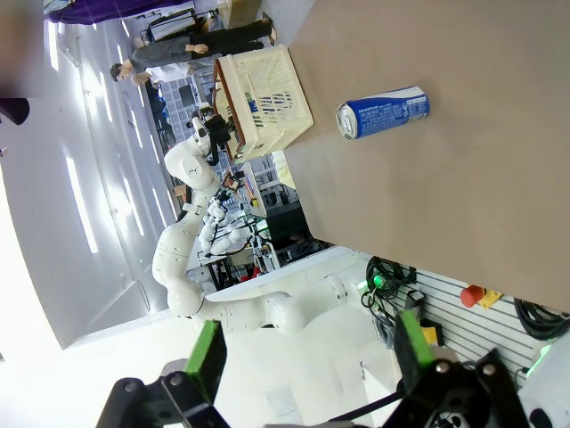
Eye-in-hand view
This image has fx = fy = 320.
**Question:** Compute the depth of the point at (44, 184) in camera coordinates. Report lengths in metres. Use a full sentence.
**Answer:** In this image, the depth of the point at (44, 184) is roughly 2.158 metres.

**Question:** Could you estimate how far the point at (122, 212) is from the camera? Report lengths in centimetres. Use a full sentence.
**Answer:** In this image, the depth of the point at (122, 212) is roughly 394.7 centimetres.

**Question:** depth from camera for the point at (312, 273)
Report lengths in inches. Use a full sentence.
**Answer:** From the lens, the point at (312, 273) is about 78.1 inches away.

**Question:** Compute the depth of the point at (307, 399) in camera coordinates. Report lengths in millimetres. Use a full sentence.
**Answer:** In camera coordinates, the point at (307, 399) has a depth of 2020 millimetres.

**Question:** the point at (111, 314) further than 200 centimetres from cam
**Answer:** yes

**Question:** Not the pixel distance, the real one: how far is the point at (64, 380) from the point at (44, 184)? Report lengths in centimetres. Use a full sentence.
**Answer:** Measured in 3D, the distance from the point at (64, 380) to the point at (44, 184) is 158.1 centimetres.

